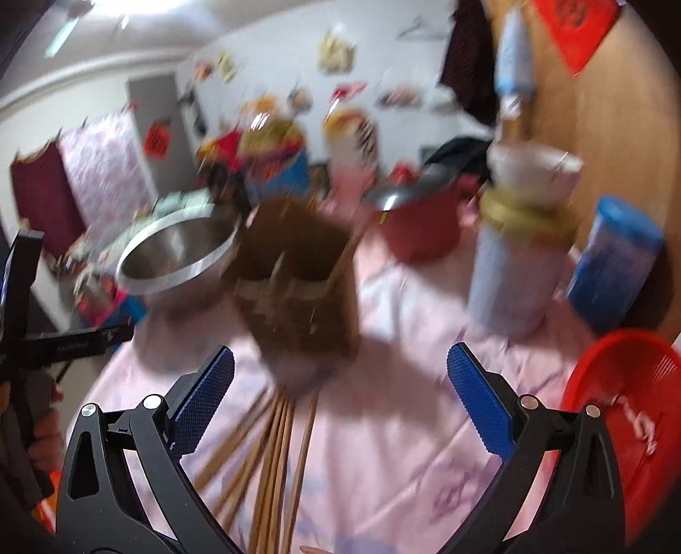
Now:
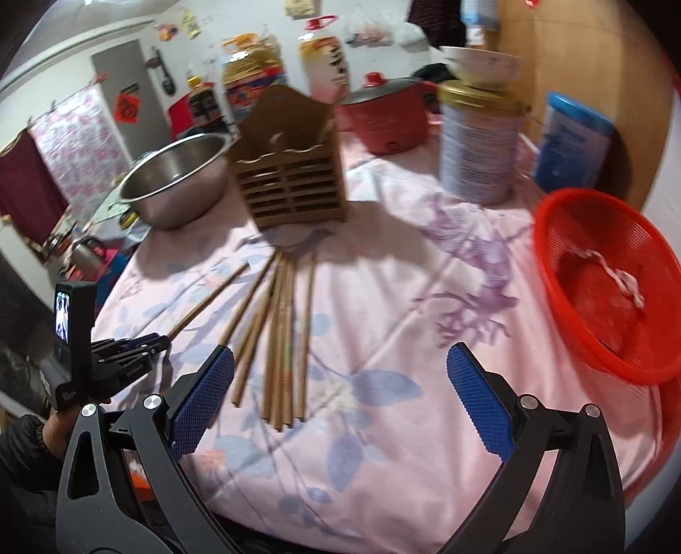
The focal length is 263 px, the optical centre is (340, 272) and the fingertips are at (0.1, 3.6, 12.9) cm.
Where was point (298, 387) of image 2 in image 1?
[283, 537]
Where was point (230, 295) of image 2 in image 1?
[222, 425]
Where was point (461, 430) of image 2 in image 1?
out of view
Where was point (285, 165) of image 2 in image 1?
[288, 307]
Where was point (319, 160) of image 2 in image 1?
[326, 306]
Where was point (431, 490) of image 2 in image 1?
out of view
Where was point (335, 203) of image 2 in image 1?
[344, 342]
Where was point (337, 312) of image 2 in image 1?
[330, 473]
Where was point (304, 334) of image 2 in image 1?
[295, 490]
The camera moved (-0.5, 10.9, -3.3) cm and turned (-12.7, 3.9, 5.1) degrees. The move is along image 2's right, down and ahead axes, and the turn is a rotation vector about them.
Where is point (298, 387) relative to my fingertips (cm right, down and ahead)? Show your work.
Match in image 1: (283, 537)
Lens distortion: too large to triangulate
Depth ≈ 22.7 cm
Right of the camera ≈ -4.0 cm
Down from the camera ≈ 10.7 cm
From the fingertips = (right, down, depth) − fingertips = (-4.0, 10.7, 22.7) − (0.1, 3.6, 12.9) = (-4.1, 7.1, 9.8) cm
Between the fingers? no
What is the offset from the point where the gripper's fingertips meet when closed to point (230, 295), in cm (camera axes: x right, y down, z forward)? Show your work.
Match in image 1: (222, 425)
Lens distortion: too large to triangulate
Depth ≈ 31.5 cm
Right of the camera ≈ -14.2 cm
Down from the camera ≈ 3.0 cm
From the fingertips = (right, down, depth) − fingertips = (-14.2, 3.0, 31.5) − (0.1, 3.6, 12.9) = (-14.3, -0.6, 18.6) cm
Between the fingers? no
